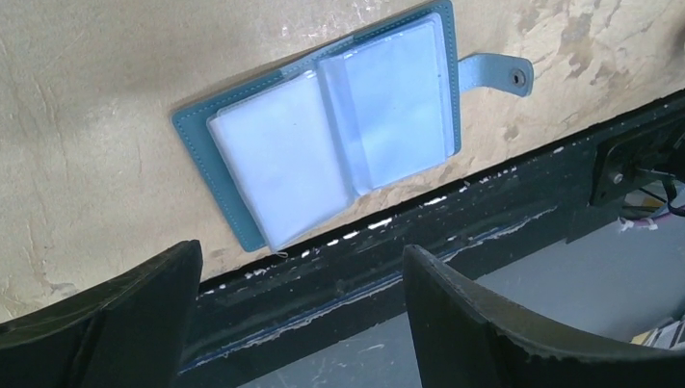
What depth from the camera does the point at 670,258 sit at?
549mm

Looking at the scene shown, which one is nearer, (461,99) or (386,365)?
(461,99)

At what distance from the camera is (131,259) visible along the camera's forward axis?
9.18 inches

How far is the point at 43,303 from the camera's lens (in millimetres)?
225

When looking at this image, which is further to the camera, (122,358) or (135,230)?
(135,230)

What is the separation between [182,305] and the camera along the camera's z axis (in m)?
0.126

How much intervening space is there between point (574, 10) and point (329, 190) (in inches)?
7.64

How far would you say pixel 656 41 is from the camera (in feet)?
1.029

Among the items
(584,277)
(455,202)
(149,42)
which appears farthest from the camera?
(584,277)

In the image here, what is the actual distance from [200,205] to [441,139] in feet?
0.494

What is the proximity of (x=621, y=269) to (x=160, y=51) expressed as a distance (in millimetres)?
548

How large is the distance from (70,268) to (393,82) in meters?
0.204

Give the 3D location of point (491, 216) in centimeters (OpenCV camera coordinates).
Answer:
(12.2, 1.8, 34.5)

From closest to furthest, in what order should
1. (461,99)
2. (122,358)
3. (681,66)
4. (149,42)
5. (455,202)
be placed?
(122,358) → (149,42) → (461,99) → (455,202) → (681,66)

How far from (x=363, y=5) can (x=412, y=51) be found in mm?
35

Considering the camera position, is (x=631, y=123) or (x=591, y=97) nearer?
(x=591, y=97)

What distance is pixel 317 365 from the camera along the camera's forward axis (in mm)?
359

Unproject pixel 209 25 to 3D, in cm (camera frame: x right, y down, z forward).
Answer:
(-6.0, -7.6, 18.1)

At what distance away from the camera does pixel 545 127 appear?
31.8 cm

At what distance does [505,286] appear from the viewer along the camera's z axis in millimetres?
413

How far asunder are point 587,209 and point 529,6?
0.227 meters

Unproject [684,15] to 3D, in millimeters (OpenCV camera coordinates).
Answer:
(251, -131, 310)

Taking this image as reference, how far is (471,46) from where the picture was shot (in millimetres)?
247
